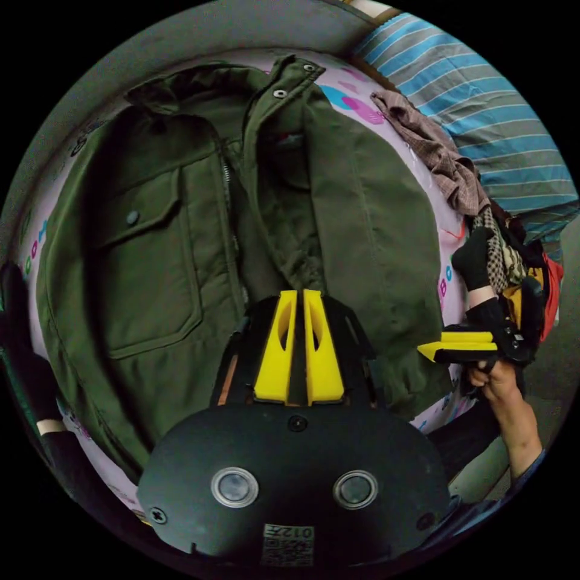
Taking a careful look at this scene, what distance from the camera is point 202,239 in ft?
0.489

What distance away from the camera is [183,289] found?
14.7 cm

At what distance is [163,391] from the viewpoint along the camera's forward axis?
136 millimetres

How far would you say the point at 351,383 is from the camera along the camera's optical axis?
0.064 meters

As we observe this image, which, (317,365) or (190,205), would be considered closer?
(317,365)

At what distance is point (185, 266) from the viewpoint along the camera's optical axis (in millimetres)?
146

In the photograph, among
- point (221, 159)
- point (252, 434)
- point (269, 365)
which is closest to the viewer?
point (252, 434)

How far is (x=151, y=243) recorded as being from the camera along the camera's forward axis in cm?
13.4

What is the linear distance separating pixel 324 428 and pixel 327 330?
1.99 inches

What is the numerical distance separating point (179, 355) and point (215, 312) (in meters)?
0.062

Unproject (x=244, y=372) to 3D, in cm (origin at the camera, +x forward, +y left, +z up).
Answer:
(6.8, 2.1, -3.4)

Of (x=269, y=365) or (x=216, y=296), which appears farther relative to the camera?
(x=216, y=296)

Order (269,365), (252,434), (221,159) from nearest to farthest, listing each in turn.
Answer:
1. (252,434)
2. (269,365)
3. (221,159)

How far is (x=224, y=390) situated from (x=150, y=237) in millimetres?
172

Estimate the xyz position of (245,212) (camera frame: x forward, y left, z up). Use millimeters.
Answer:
(156, 49, 84)

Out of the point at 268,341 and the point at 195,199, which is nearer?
the point at 268,341

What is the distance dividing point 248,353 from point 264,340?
0.036 ft

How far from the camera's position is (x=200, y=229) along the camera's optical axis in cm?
14.7

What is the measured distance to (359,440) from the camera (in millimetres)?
40

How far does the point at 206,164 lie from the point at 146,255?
11.8 centimetres

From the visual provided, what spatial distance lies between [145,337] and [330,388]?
184 millimetres

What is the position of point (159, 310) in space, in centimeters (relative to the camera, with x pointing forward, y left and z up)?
(13.9, 13.6, -1.5)

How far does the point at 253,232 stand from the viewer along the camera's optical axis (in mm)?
160
